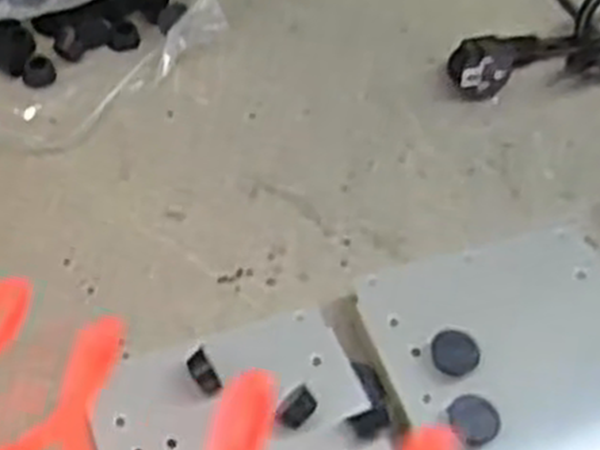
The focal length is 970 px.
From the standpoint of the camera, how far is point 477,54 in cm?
71.0

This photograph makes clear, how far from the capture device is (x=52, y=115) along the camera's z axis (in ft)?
2.181

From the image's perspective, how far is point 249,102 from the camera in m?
0.704

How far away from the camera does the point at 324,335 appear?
58.8 centimetres

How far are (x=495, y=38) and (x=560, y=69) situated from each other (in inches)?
1.92

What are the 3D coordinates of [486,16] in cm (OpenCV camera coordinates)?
(13.3, -15.6, 77.7)

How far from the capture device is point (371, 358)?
23.85 inches

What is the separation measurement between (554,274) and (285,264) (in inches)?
6.06

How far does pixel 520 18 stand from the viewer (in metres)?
0.777

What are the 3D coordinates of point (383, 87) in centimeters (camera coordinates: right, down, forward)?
(5.6, -9.9, 72.9)

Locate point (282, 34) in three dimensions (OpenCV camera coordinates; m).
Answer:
(-0.014, -0.142, 0.741)

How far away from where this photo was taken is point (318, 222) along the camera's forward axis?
65.9 centimetres

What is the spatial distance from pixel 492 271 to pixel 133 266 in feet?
0.698

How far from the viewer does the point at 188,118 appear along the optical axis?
0.688 metres

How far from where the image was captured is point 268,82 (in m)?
0.716
